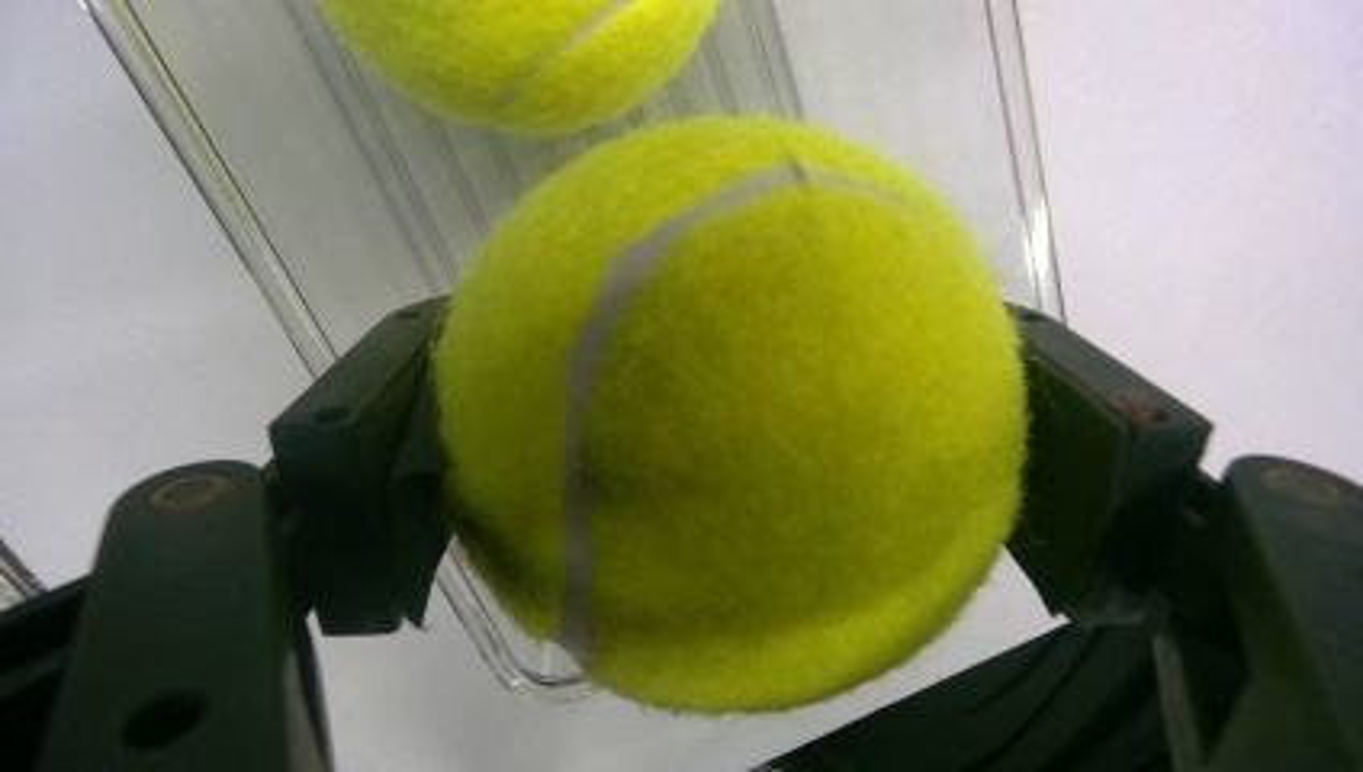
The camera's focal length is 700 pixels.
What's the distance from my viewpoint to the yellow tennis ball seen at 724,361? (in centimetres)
Approximately 5.2 cm.

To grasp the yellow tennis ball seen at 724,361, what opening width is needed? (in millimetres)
Around 54 mm, I'd say.

